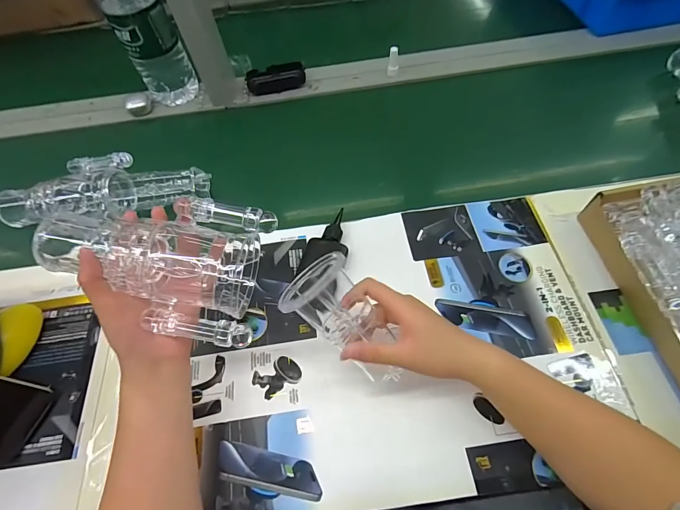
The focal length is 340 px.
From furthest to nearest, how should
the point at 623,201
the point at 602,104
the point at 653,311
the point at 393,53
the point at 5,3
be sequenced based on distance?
the point at 602,104, the point at 5,3, the point at 393,53, the point at 623,201, the point at 653,311

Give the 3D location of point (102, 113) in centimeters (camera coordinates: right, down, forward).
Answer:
(-44.6, -26.7, 64.8)

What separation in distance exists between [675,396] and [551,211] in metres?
0.25

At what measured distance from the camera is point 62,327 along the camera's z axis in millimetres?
445

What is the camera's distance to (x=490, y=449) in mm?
351

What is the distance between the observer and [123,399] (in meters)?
0.31

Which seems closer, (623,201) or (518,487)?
(518,487)

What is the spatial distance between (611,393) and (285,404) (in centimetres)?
35.2

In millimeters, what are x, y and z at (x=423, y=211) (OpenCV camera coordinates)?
(119, -62, 489)

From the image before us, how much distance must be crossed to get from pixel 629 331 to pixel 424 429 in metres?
0.27

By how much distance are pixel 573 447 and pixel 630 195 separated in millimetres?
317

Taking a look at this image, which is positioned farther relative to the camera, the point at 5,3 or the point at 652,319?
the point at 5,3

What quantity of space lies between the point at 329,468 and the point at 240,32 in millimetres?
992

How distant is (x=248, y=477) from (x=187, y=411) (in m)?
0.10

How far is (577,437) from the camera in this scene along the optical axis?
300mm

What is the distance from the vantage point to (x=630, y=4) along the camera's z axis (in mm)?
640

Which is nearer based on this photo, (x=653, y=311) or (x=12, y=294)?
(x=653, y=311)

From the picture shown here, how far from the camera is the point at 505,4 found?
0.93 meters

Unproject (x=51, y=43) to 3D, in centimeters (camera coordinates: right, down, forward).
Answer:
(-80.9, -59.4, 96.7)

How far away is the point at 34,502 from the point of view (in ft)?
1.14

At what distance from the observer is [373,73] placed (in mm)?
663

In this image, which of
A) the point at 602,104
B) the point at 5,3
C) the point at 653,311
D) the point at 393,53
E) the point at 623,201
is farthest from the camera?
the point at 602,104

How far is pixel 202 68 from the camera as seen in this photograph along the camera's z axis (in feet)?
1.89
